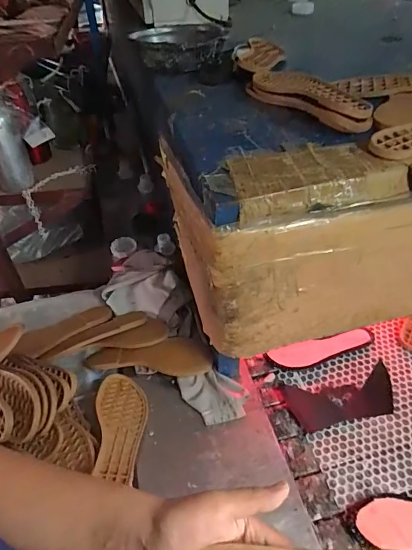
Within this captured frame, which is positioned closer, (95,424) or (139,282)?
(95,424)

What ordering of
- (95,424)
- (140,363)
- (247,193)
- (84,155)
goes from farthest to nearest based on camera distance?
1. (84,155)
2. (140,363)
3. (95,424)
4. (247,193)

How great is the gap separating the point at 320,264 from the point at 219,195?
188 mm

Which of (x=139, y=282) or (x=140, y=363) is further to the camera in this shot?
(x=139, y=282)

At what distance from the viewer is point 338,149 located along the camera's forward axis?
55.1cm

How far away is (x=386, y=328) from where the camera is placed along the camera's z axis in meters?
0.834

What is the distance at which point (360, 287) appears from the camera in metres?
0.618

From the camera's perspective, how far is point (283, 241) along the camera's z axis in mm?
519

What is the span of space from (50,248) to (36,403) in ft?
2.332

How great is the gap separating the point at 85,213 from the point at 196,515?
1.068 meters

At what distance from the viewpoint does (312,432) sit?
0.692 metres

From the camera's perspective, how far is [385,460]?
0.653m

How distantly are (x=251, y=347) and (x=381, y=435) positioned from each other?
0.939ft

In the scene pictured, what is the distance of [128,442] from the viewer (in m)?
0.627

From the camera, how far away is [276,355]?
0.787m

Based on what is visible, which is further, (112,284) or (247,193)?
(112,284)

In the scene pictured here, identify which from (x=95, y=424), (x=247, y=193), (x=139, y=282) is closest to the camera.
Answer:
(x=247, y=193)

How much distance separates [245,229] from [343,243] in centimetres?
15.0

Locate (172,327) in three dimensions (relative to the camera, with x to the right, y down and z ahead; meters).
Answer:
(-0.068, 0.108, 0.795)

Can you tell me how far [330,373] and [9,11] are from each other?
1.054 metres

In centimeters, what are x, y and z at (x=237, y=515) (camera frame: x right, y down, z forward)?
(2.3, 17.3, 27.8)

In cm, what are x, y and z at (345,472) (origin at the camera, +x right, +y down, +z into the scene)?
(23.1, 32.7, 64.0)

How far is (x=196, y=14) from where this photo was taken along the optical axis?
1.159m
